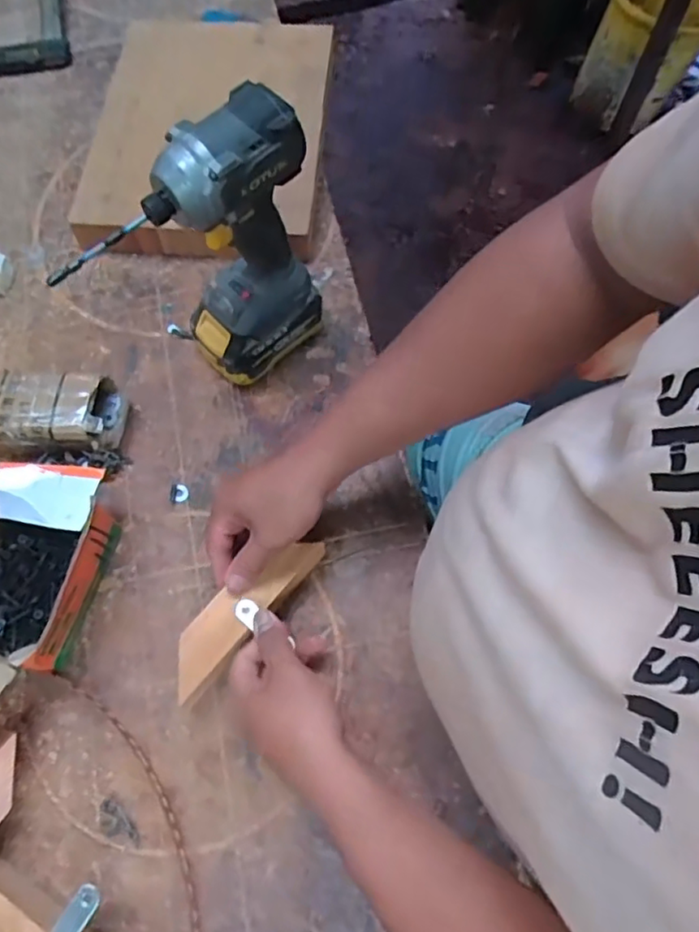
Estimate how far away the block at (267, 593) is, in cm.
46.3
